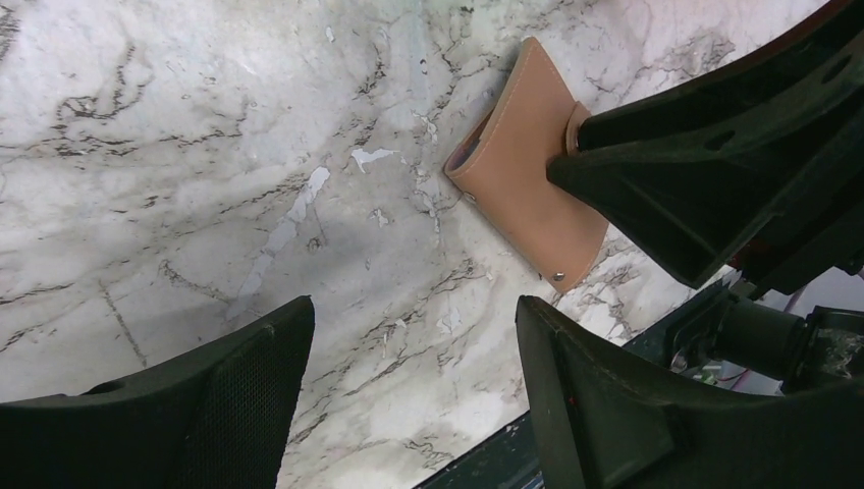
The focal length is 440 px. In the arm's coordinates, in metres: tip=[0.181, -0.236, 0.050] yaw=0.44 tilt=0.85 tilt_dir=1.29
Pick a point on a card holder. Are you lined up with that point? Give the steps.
Card holder: pixel (547, 223)
Spot straight below the gripper: (355, 273)
Offset right in the picture ≈ 0.094 m
Offset up in the picture ≈ 0.012 m
Picture right, in the arm's axes = (cos(yaw), sin(yaw)) = (cos(0.44), sin(0.44)) = (0.905, 0.426)
Picture up, in the arm's axes = (-sin(yaw), cos(yaw)) = (-0.426, 0.905)
Move = offset right × picture right + offset up × picture up = 0.094 × (0.905, 0.426) + 0.012 × (-0.426, 0.905) = (0.080, 0.051) m
New position = tip + move = (0.181, -0.236) + (0.080, 0.051) = (0.261, -0.185) m
Distance to move = √(0.080² + 0.051²) = 0.095 m
Lined up (within 0.02 m)? 0.095 ≥ 0.02, so no
